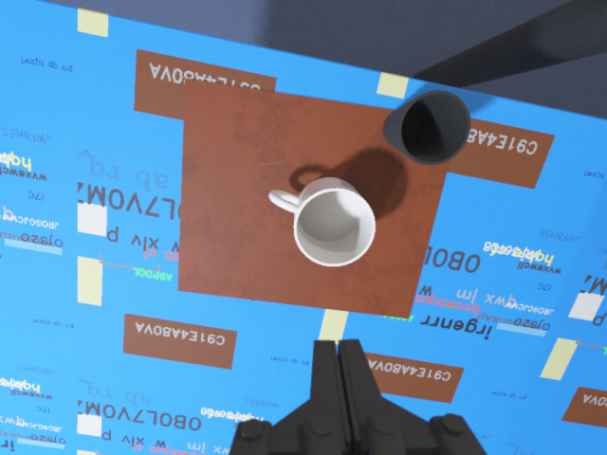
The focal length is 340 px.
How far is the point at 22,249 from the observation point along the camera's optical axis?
473 mm

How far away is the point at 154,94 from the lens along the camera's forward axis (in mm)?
416

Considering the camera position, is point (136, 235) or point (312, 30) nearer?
point (136, 235)

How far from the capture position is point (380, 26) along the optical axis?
46.70 inches

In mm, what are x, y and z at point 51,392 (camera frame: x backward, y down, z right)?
(-543, 266, -405)

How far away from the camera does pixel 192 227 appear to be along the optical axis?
0.463 m

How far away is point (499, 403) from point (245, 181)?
54.0 centimetres

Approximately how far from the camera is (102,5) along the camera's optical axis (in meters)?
1.164

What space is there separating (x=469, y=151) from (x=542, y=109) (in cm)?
9.8

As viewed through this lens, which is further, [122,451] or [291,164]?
[122,451]

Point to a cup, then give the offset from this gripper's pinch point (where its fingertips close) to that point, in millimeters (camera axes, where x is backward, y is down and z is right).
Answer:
[429, 127], offset (-291, -159, 138)

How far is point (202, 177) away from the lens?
0.444 meters

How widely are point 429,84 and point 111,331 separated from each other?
0.564m

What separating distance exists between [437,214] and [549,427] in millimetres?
435

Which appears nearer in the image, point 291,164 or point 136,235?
point 291,164

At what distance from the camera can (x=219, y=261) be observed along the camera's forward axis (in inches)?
18.81

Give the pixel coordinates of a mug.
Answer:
(329,221)

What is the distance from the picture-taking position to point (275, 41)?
1198mm

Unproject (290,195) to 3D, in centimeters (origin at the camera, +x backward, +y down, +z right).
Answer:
(-42.7, -4.0, -1.6)
